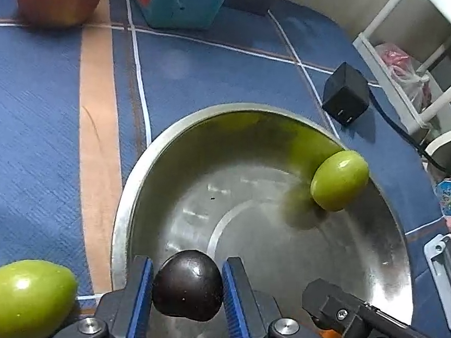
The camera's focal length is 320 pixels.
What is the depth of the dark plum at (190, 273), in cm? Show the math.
Physical size ≈ 2.7 cm
Edge pixels: (183, 318), (195, 249)
Size in the image = sqrt((195 - 183)^2 + (318 - 249)^2) = 70 px
Depth = focal length * physical size / size in the image = 320 * 2.7 / 70 = 12.3 cm
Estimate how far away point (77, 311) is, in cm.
15.3
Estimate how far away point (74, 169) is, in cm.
18.8
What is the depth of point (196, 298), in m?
0.113
